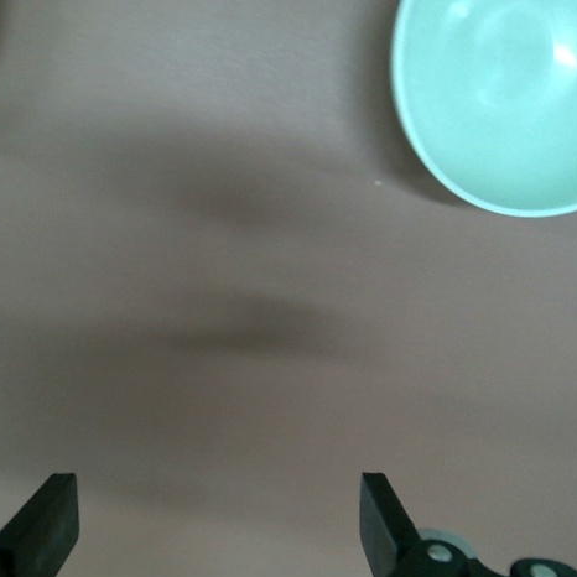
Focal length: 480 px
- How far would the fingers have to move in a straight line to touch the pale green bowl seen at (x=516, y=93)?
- About 22.5cm
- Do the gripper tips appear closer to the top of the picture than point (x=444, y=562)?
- Yes
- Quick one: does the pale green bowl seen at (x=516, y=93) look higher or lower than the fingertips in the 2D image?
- Higher
